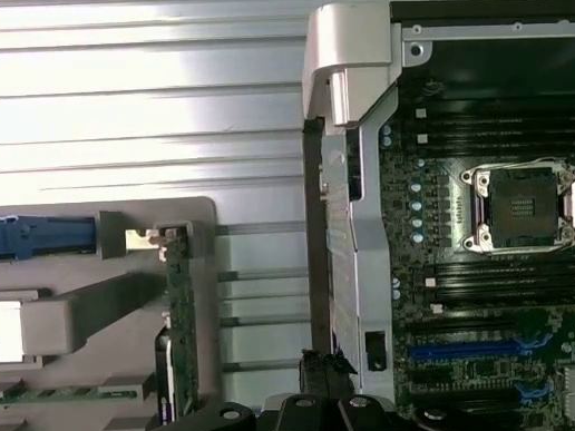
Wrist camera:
Query: Which is closer: the point at (x=178, y=320), the point at (x=368, y=192)? Answer in a sentence.
Result: Between the point at (x=178, y=320) and the point at (x=368, y=192), the one more in the foreground is the point at (x=368, y=192).
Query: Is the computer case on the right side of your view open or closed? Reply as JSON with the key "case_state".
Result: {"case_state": "open"}
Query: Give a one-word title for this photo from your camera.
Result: Electronics
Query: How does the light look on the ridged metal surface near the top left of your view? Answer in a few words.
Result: Bright, with shiny glare
